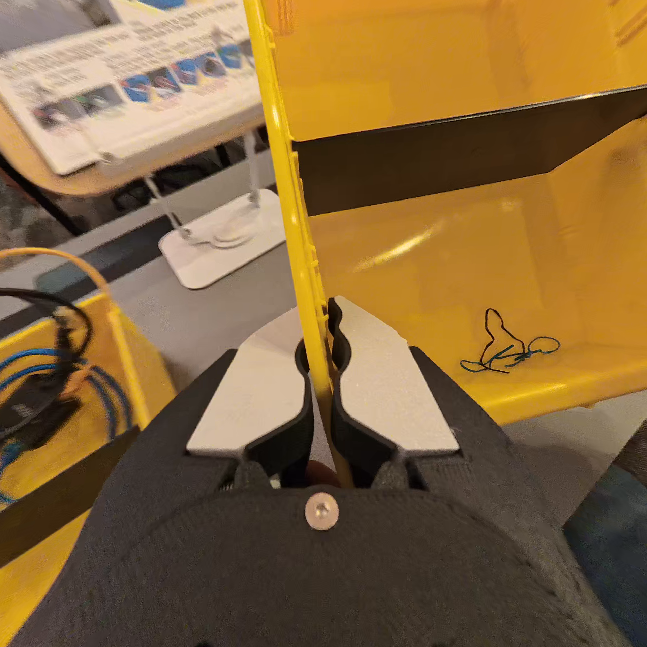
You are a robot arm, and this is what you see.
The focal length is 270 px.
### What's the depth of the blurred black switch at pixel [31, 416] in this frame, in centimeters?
24.4

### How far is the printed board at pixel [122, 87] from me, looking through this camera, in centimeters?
28.9

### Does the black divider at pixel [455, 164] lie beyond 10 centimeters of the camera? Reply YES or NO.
YES

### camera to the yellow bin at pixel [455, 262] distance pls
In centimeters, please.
18.7

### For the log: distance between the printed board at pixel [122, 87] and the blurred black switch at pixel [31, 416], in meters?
0.342

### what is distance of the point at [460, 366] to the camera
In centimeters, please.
18.4

